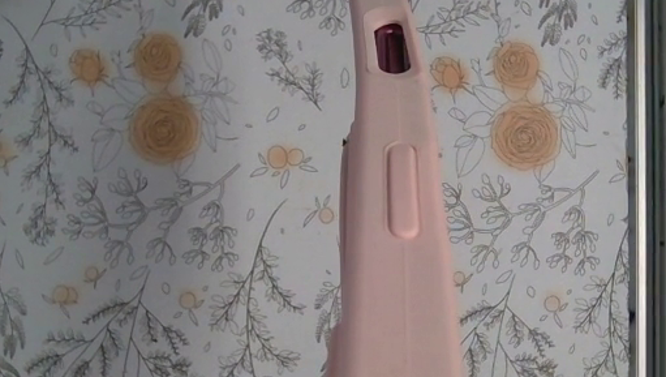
[request] Roughly how far is pixel (x=1, y=361) from pixel (x=653, y=82) in the actual scene?
1. 22.3 cm 2. 39.9 cm 3. 12.5 cm
[reply] 2
[request] Roughly how far is pixel (x=170, y=119) from pixel (x=439, y=124) in the actual scene?
1. 15.1 cm 2. 28.3 cm
[reply] 1
[request] Roughly how far is pixel (x=310, y=102) from pixel (x=415, y=328) in the actual scene?
1. 84.5 cm 2. 39.7 cm 3. 27.2 cm 4. 57.9 cm
[reply] 3
[request] the depth at pixel (x=310, y=102)?
1. 32.4 cm 2. 53.9 cm
[reply] 1
